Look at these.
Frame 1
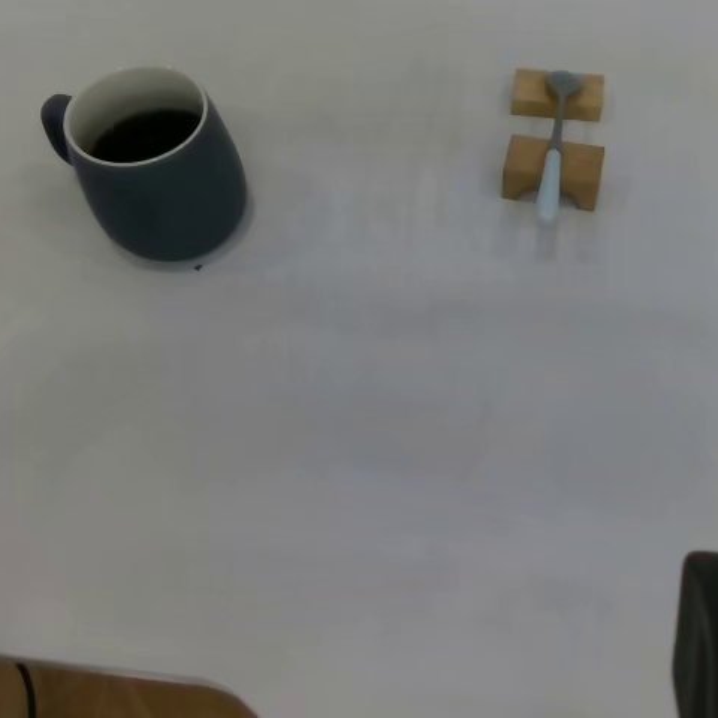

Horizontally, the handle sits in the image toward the left.
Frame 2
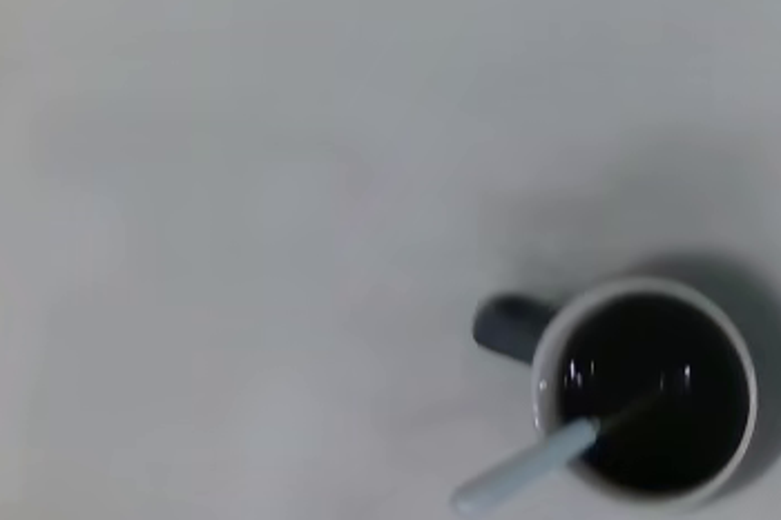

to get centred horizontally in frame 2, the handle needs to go left.
